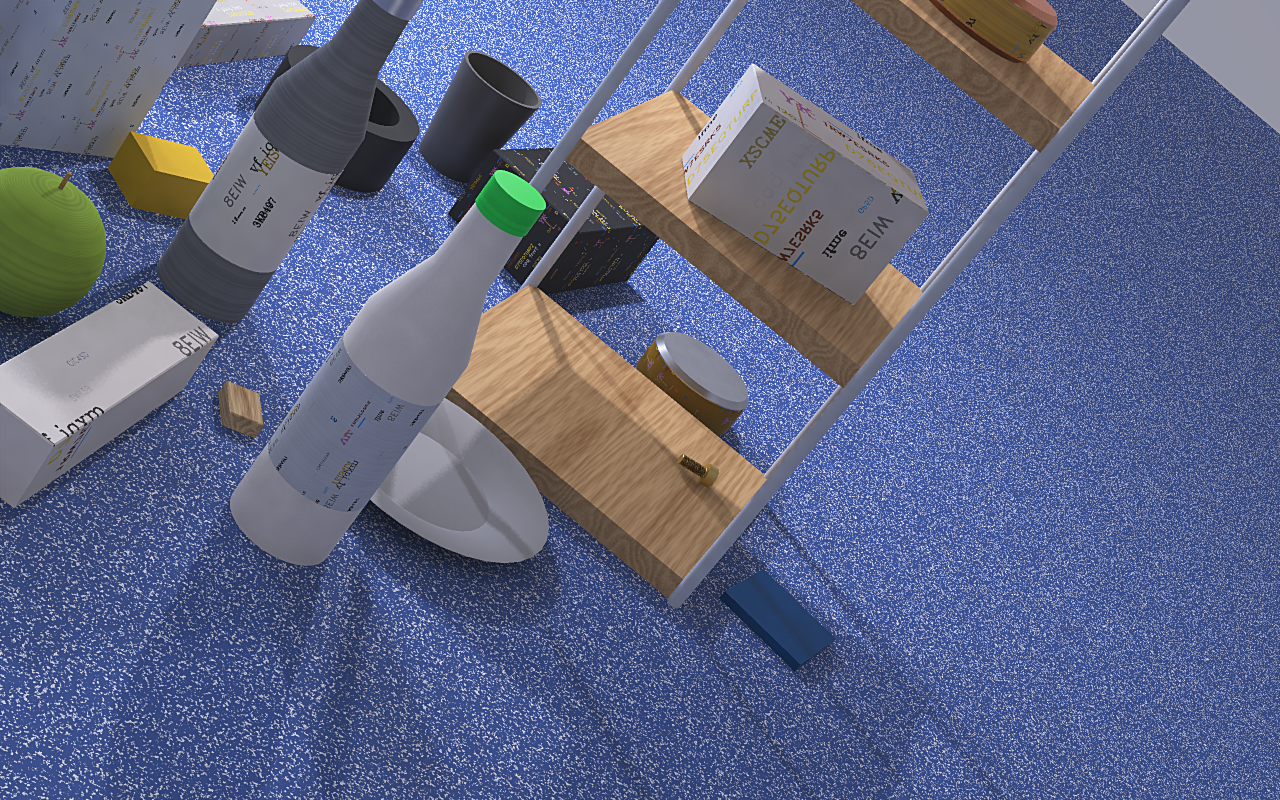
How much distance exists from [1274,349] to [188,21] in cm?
222.3

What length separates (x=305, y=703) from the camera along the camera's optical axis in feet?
3.181

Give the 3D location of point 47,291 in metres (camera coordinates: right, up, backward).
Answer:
(-0.304, 0.056, -1.042)

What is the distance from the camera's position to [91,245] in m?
1.051

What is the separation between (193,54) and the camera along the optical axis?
1.447 m

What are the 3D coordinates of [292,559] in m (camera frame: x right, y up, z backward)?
(-0.180, -0.083, -1.051)

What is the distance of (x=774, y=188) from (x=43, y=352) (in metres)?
0.463

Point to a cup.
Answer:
(477, 116)

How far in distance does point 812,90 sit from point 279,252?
1.465m

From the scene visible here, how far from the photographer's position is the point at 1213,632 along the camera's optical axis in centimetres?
187.1

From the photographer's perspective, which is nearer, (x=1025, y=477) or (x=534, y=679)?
(x=534, y=679)

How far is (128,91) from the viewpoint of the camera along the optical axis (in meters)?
1.242

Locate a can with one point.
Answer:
(696, 379)

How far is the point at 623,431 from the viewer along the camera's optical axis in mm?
1384

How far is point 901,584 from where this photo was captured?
1516 mm

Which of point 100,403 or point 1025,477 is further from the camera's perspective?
point 1025,477

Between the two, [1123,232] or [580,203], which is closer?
[580,203]

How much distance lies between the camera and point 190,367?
109.2 cm

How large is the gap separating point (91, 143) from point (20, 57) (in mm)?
85
